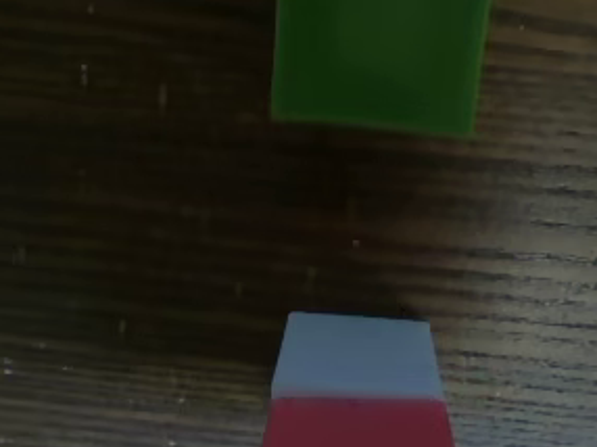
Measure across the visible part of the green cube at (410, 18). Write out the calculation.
Real span ≈ 2.5 cm
Edge pixels: (279, 6), (485, 25)
Apparent span = √((485 - 279)² + (25 - 6)²) = 207 px
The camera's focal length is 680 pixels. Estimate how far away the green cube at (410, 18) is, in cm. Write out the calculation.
Depth = focal length × real span / apparent span = 680 × 2.5 / 207 = 8.2 cm
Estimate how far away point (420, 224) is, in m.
0.12
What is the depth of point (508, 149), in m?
0.11
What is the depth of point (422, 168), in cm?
11.5
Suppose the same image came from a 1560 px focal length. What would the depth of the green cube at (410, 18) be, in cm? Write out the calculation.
Depth = focal length × real span / apparent span = 1560 × 2.5 / 207 = 18.8 cm
